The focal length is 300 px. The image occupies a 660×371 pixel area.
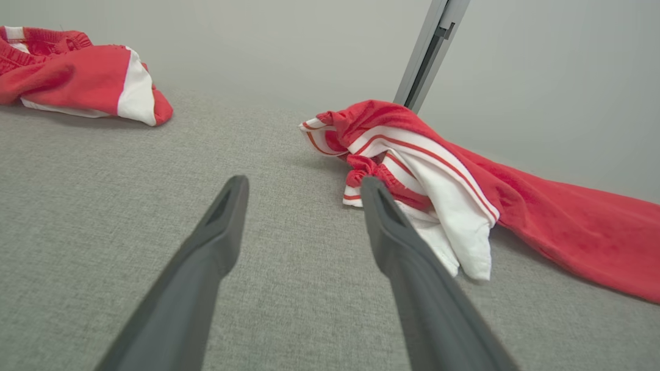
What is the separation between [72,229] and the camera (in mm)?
184

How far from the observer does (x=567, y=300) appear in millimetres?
239

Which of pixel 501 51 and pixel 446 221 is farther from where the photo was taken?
pixel 501 51

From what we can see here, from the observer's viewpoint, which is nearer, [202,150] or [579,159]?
[202,150]

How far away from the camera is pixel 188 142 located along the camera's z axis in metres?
0.287

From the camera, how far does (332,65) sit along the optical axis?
2.170 ft

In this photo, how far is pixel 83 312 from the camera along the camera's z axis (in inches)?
5.94

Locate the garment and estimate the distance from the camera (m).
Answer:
[565,229], 0.275 m

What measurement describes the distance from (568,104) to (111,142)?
0.913m

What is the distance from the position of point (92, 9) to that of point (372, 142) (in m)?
0.719

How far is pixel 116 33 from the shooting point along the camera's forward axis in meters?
0.608

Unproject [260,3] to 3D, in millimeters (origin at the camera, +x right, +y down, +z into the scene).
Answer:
(-142, -376, 581)

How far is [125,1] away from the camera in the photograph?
57.1cm

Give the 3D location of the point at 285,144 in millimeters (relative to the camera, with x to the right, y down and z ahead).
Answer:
(-49, -45, 324)

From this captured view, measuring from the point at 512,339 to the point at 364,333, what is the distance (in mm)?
102

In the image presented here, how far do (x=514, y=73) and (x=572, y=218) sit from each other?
1.710 feet

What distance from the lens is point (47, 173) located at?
0.213 metres

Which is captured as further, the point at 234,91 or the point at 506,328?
the point at 234,91
